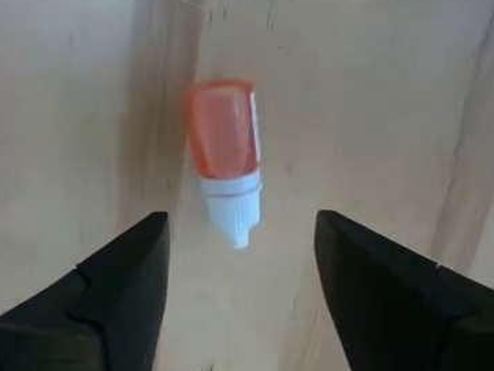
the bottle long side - 2 inches.
